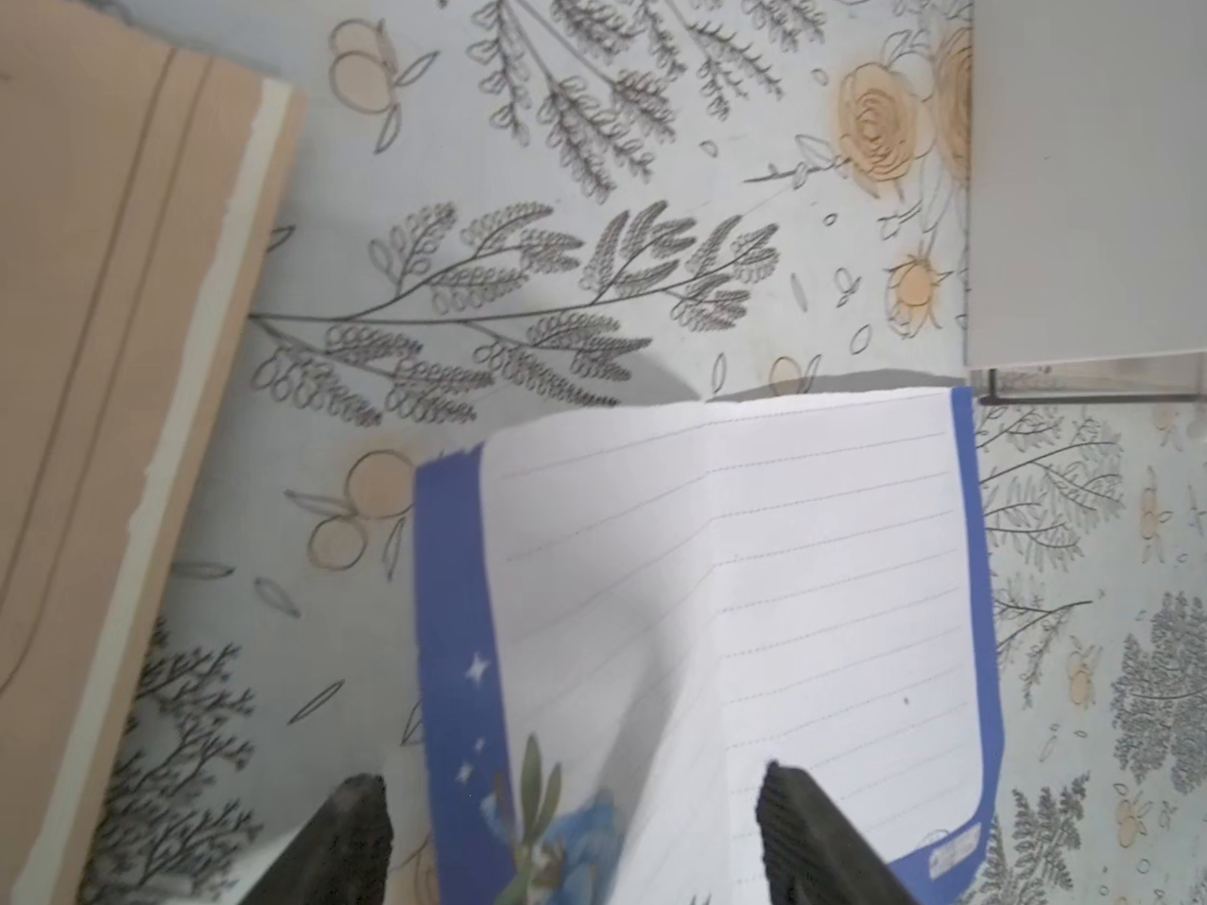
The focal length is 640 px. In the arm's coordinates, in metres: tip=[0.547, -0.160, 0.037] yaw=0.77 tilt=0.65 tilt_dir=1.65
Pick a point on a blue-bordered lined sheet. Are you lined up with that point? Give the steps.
Blue-bordered lined sheet: at (700, 584)
Spot straight below the gripper: (547, 778)
Gap right in the picture ≈ 0.042 m
Gap up in the picture ≈ 0.022 m
Picture right, in the arm's axes = (cos(yaw), sin(yaw)) = (cos(0.77), sin(0.77)) = (0.718, 0.696)
Picture up, in the arm's axes = (-sin(yaw), cos(yaw)) = (-0.696, 0.718)
Move = gap right * picture right + gap up * picture up = 0.042 * (0.718, 0.696) + 0.022 * (-0.696, 0.718) = (0.015, 0.045) m
Goal = tip + move = (0.547, -0.160) + (0.015, 0.045) = (0.562, -0.115) m
Length of the move = sqrt(0.015^2 + 0.045^2) = 0.047 m
Lined up (within 0.02 m)? 0.047 >= 0.02, so no
